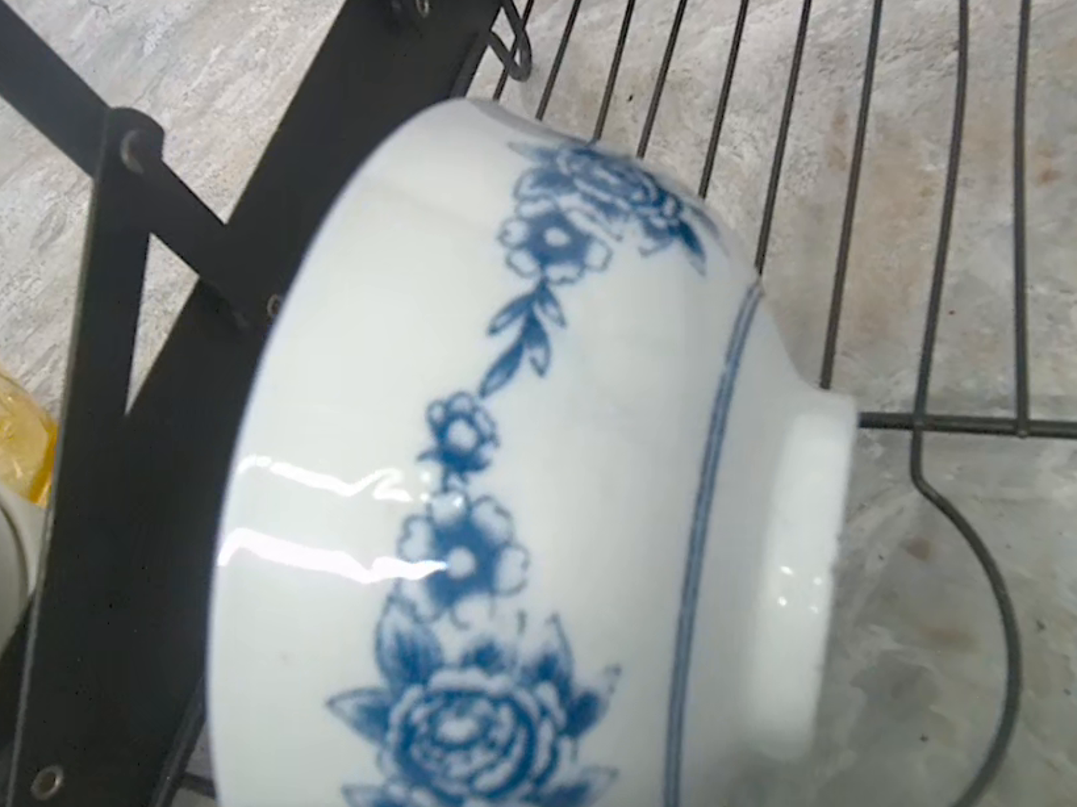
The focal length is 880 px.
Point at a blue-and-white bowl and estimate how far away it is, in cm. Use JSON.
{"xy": [508, 527], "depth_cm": 8.5}
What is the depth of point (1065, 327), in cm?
18.8
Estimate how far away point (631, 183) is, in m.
0.108
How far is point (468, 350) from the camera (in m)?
0.088
